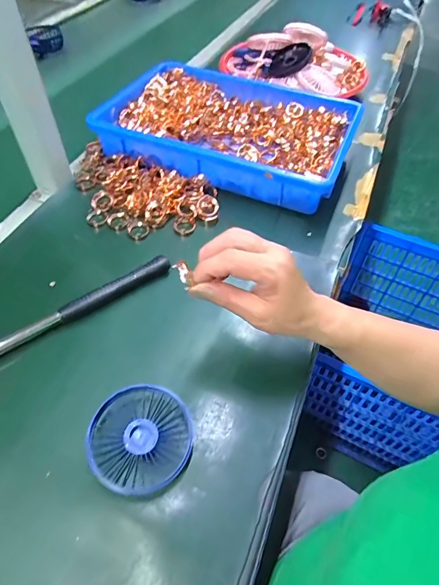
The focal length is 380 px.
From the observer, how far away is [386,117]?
70.1 centimetres

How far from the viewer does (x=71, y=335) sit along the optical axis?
399 mm

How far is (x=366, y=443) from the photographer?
93.6cm

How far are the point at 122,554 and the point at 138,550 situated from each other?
0.013 metres

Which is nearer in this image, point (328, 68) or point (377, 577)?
point (377, 577)

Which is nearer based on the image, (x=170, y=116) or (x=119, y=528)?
(x=119, y=528)

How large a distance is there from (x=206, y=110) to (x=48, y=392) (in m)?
0.496

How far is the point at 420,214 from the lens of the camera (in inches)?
61.71

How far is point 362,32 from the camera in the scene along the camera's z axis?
101.9cm

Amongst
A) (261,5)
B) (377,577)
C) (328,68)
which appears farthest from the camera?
(261,5)

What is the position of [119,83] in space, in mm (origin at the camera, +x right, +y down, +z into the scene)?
(-408, -850, 1548)

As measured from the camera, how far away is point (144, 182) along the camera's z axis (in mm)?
531

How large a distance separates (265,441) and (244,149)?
1.334 feet

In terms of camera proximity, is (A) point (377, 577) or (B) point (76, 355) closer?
(A) point (377, 577)

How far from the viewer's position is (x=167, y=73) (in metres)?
0.659

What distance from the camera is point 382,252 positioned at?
103.4 centimetres

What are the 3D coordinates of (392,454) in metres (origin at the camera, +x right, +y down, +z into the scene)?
(0.417, 0.390, 0.918)

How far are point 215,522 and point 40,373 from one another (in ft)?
0.713

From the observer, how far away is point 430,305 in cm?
108.5

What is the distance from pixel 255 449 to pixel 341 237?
0.307m

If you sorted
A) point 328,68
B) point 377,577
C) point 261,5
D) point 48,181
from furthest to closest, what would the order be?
point 261,5
point 328,68
point 48,181
point 377,577

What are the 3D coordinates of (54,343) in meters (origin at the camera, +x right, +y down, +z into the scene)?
(-0.171, 0.052, 0.394)

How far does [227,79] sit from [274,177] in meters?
0.269
